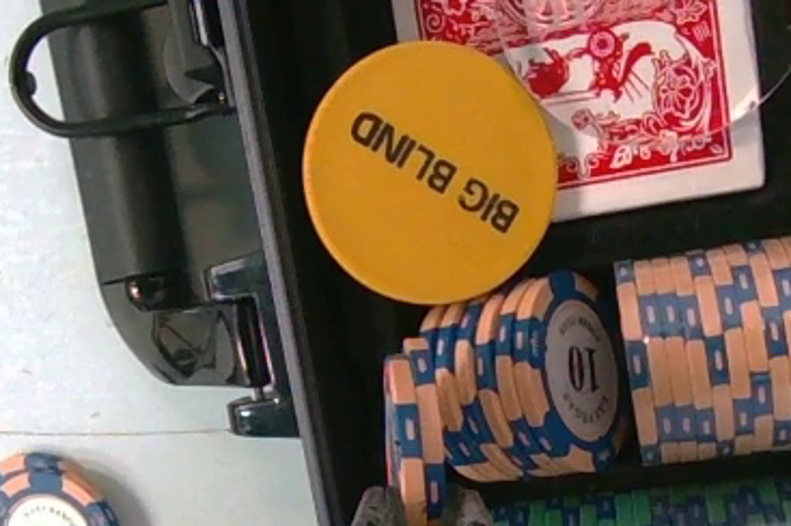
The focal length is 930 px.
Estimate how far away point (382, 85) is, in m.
0.17
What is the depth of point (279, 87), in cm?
16.6
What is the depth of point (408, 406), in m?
0.14
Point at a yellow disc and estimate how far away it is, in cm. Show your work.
Position in the image: (427, 143)
Edge pixels: (429, 42), (429, 302)
Size in pixels = 302 − 42 = 260 px
True size ≈ 4.7 cm
Depth = focal length × true size ÷ size in pixels = 930 × 4.7 ÷ 260 = 16.8 cm
